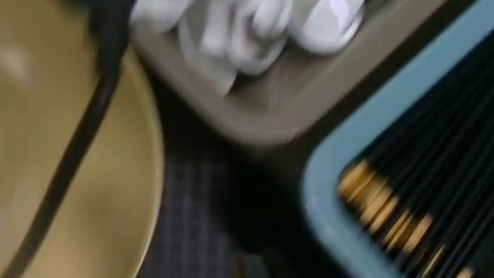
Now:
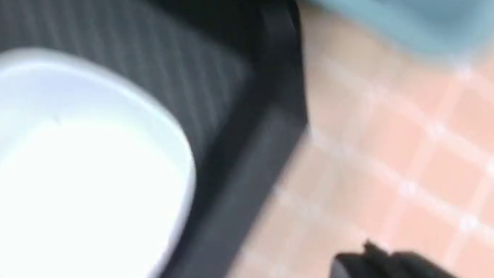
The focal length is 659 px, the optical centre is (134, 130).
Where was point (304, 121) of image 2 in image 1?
out of view
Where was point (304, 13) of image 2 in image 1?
out of view
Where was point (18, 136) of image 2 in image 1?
out of view
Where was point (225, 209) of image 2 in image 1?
out of view
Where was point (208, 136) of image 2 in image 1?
out of view
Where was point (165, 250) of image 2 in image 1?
out of view
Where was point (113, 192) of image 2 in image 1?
out of view
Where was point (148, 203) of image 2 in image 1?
out of view
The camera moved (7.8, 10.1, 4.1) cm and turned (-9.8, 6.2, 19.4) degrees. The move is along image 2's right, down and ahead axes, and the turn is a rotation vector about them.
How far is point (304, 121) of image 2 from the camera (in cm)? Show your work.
In image 1: out of view, so can't triangulate
Depth by eye ≈ 35.0 cm
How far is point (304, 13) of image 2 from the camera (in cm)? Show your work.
In image 1: out of view, so can't triangulate
Depth by eye ≈ 37.8 cm
